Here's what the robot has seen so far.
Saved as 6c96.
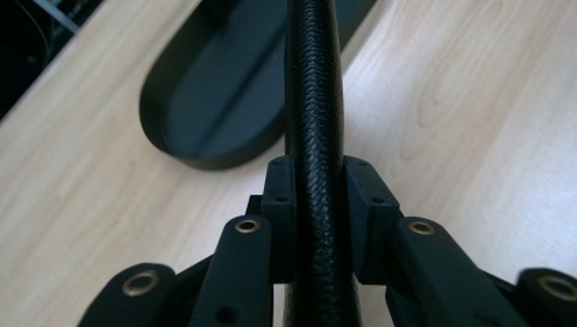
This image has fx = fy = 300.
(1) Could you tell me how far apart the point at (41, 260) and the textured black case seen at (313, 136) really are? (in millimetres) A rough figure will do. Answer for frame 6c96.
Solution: 326 mm
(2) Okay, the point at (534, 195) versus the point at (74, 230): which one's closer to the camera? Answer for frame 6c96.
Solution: The point at (534, 195)
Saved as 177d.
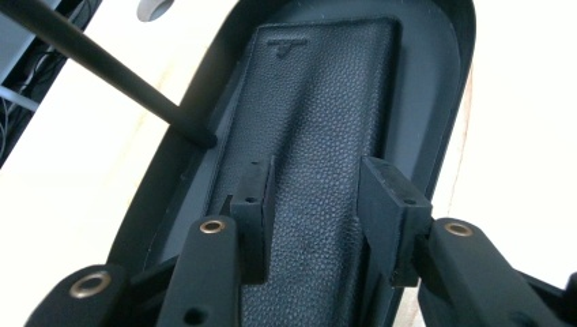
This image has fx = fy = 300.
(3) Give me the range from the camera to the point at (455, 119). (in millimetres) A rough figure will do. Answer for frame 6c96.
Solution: 216 mm
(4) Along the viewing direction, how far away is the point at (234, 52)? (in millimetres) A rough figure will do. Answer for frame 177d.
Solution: 216 mm
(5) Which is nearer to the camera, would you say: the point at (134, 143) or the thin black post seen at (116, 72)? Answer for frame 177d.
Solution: The thin black post seen at (116, 72)
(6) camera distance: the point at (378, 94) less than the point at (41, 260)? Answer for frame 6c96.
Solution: Yep
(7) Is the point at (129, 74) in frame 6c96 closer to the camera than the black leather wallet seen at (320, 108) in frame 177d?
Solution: Nope
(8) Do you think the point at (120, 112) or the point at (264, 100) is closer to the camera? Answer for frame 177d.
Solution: The point at (264, 100)
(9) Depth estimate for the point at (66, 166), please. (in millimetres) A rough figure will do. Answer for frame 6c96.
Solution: 321 mm
